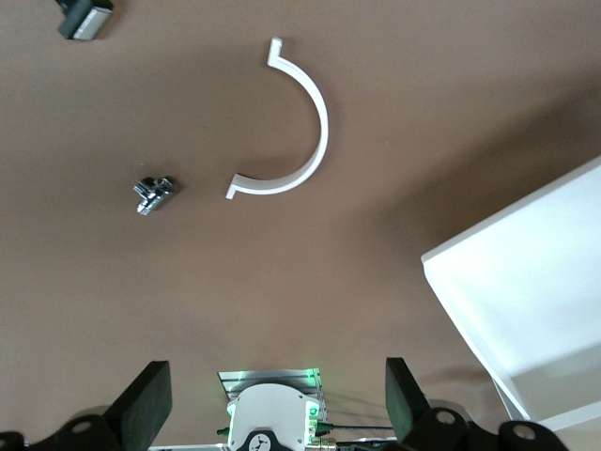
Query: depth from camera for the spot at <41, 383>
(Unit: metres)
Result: Roughly 0.735 metres.
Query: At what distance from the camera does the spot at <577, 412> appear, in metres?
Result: Roughly 0.358 metres.
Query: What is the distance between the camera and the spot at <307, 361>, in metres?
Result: Roughly 0.661 metres.
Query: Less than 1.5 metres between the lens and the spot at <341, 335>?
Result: Yes.
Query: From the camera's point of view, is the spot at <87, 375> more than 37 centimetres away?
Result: Yes.
